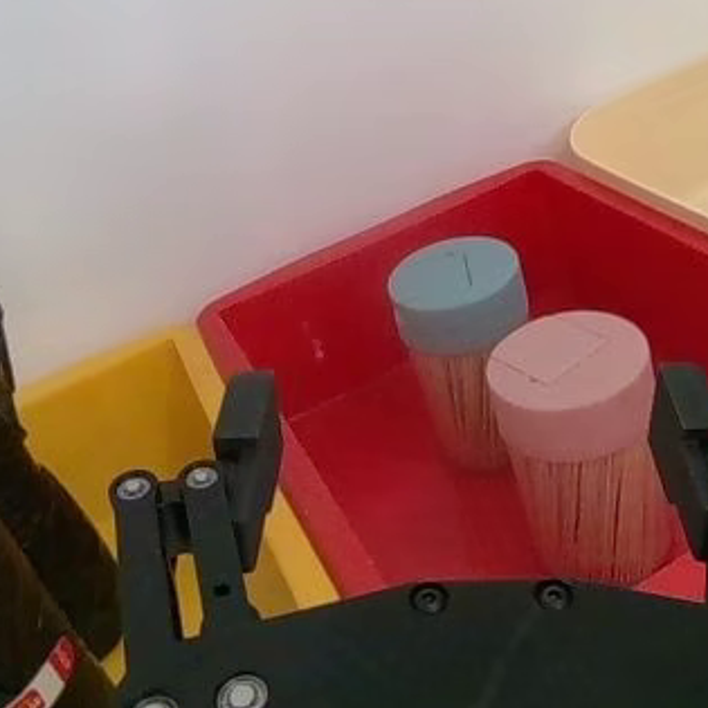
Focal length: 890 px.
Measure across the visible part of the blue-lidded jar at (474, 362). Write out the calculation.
Physical size ≈ 8.9 cm
Edge pixels: (445, 242), (501, 467)
Apparent size = √((501 − 445)² + (467 − 242)²) = 232 px
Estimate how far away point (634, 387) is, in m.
0.248
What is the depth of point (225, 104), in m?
0.361
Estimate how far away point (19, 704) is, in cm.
20.5
